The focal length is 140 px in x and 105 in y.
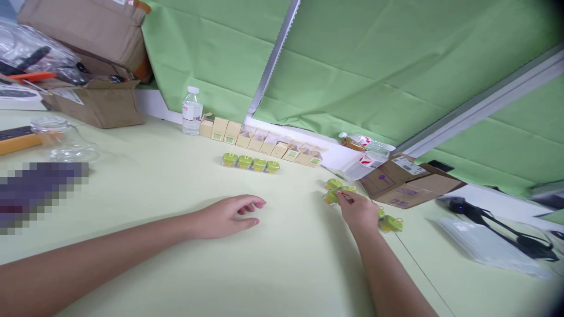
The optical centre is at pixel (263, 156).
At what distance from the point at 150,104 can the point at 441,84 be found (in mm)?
1060

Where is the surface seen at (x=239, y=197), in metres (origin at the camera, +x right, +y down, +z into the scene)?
(-0.047, 0.107, 0.276)

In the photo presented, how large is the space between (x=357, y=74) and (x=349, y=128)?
10.53 inches

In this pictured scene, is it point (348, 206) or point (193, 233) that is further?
point (348, 206)

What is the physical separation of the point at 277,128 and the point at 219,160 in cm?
27.4

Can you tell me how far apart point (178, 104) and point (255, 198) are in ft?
1.70

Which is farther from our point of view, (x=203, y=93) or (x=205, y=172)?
(x=203, y=93)

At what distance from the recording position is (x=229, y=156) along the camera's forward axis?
42.8 centimetres

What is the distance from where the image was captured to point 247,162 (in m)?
0.44

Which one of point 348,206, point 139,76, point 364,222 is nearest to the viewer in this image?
point 364,222

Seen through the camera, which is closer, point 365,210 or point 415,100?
point 365,210

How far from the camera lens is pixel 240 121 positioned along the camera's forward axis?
1.767 ft

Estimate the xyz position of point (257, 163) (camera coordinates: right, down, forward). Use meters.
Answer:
(-0.020, 0.027, 0.449)

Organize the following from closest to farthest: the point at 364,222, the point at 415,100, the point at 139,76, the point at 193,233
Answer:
the point at 193,233 < the point at 364,222 < the point at 139,76 < the point at 415,100

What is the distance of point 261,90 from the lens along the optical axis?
530mm

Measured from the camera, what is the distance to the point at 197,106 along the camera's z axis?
1.569 feet

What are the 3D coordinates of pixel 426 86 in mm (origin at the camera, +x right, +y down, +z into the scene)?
(540, -312, 461)

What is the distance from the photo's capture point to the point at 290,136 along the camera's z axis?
21.98 inches

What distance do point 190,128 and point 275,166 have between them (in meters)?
0.38

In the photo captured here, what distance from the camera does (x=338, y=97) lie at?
20.57 inches

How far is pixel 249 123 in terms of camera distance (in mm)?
546

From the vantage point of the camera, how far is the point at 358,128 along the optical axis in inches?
24.70

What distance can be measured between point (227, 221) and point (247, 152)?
1.166ft
